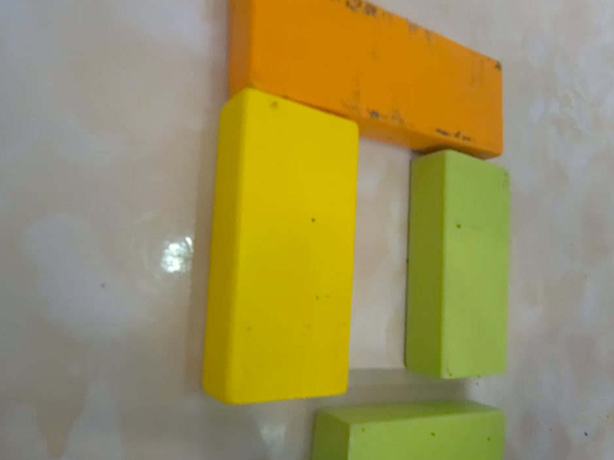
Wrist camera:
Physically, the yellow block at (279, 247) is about two inches in length.
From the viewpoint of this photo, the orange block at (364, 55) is four inches away.
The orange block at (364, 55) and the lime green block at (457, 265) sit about two inches from each other.
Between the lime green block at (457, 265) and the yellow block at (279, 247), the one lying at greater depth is the lime green block.
